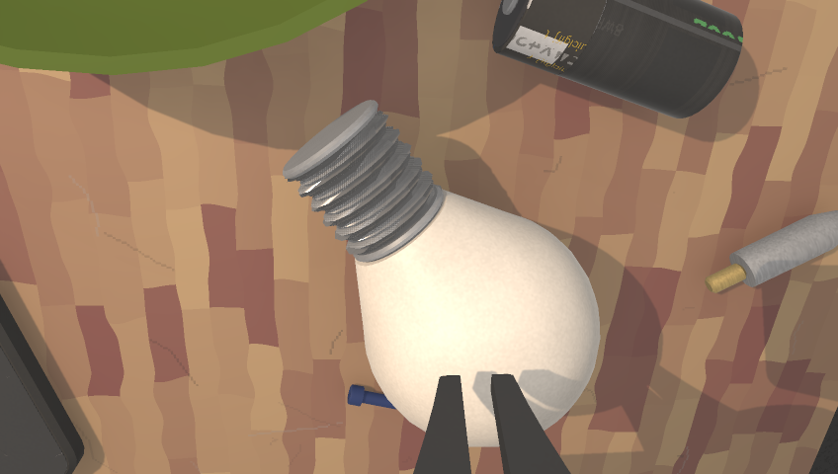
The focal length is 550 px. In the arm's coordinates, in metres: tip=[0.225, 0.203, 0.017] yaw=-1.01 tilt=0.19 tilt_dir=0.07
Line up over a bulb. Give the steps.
Bulb: at (449, 280)
Spot straight below the gripper: (464, 347)
Error right in the image ≈ -0.002 m
Error up in the image ≈ 0.012 m
Image right, in the arm's axes = (cos(yaw), sin(yaw)) = (cos(-1.01), sin(-1.01)) = (0.532, -0.847)
Image up, in the arm's axes = (-sin(yaw), cos(yaw)) = (0.847, 0.532)
Move = error right × image right + error up × image up = -0.002 × (0.532, -0.847) + 0.012 × (0.847, 0.532) = (0.009, 0.008) m
Target = tip + move = (0.225, 0.203) + (0.009, 0.008) = (0.234, 0.211) m
Length of the move = √(0.009² + 0.008²) = 0.012 m
Lined up already (within 0.02 m)? 0.012 < 0.02, so yes
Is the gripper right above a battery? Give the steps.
Battery: at (627, 47)
Spot straight below the gripper: (464, 347)
Error right in the image ≈ 0.041 m
Error up in the image ≈ 0.054 m
Image right, in the arm's axes = (cos(yaw), sin(yaw)) = (cos(-1.01), sin(-1.01)) = (0.532, -0.847)
Image up, in the arm's axes = (-sin(yaw), cos(yaw)) = (0.847, 0.532)
Move = error right × image right + error up × image up = 0.041 × (0.532, -0.847) + 0.054 × (0.847, 0.532) = (0.068, -0.006) m
Target = tip + move = (0.225, 0.203) + (0.068, -0.006) = (0.293, 0.197) m
Length of the move = √(0.068² + (-0.006)²) = 0.068 m
Lined up (within 0.02 m)? 0.068 ≥ 0.02, so no
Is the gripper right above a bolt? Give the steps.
Bolt: at (367, 397)
Spot straight below the gripper: (464, 347)
Error right in the image ≈ -0.021 m
Error up in the image ≈ -0.049 m
Image right, in the arm's axes = (cos(yaw), sin(yaw)) = (cos(-1.01), sin(-1.01)) = (0.532, -0.847)
Image up, in the arm's axes = (-sin(yaw), cos(yaw)) = (0.847, 0.532)
Move = error right × image right + error up × image up = -0.021 × (0.532, -0.847) + (-0.049) × (0.847, 0.532) = (-0.053, -0.008) m
Target = tip + move = (0.225, 0.203) + (-0.053, -0.008) = (0.172, 0.195) m
Length of the move = √((-0.053)² + (-0.008)²) = 0.054 m
Lined up (within 0.02 m)? 0.054 ≥ 0.02, so no
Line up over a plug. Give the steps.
Plug: at (779, 252)
Spot straight below the gripper: (464, 347)
Error right in the image ≈ 0.101 m
Error up in the image ≈ -0.006 m (measured parallel to the ground, though from here the point appears above the landing spot)
Image right, in the arm's axes = (cos(yaw), sin(yaw)) = (cos(-1.01), sin(-1.01)) = (0.532, -0.847)
Image up, in the arm's axes = (-sin(yaw), cos(yaw)) = (0.847, 0.532)
Move = error right × image right + error up × image up = 0.101 × (0.532, -0.847) + (-0.006) × (0.847, 0.532) = (0.049, -0.089) m
Target = tip + move = (0.225, 0.203) + (0.049, -0.089) = (0.274, 0.114) m
Length of the move = √(0.049² + (-0.089)²) = 0.102 m
Lined up already (within 0.02 m)? 0.102 ≥ 0.02, so no
